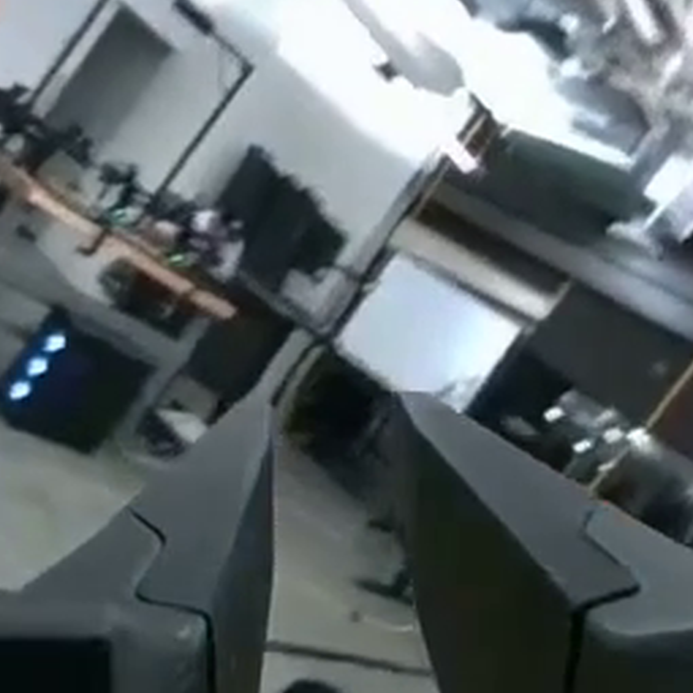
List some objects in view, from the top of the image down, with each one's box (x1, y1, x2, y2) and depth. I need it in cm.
- black monitor: [217, 144, 283, 242], 482.2 cm
- black monitor: [294, 198, 348, 274], 491.5 cm
- white board: [337, 255, 522, 408], 477.6 cm

